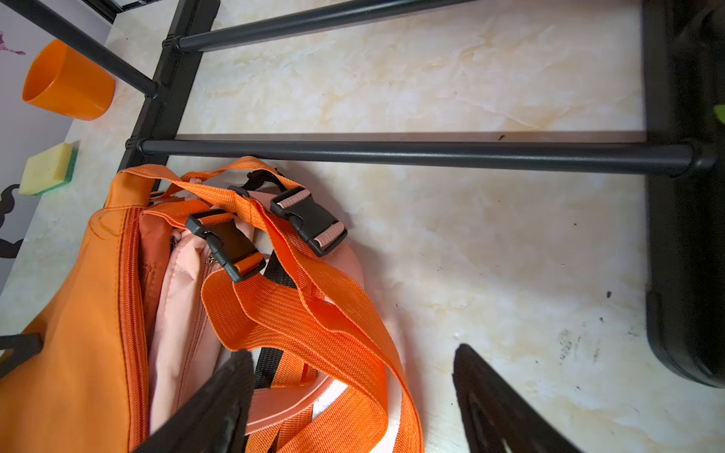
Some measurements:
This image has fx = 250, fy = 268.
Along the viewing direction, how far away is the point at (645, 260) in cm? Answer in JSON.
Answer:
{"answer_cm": 17.3}
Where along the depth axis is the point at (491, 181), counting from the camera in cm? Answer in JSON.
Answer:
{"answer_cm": 21.7}
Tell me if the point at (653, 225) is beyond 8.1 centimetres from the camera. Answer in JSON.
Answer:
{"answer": true}
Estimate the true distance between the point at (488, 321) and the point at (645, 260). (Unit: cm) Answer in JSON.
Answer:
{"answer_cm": 10.9}
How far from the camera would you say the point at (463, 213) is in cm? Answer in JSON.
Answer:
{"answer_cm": 21.8}
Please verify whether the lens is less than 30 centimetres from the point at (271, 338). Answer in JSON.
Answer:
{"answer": true}
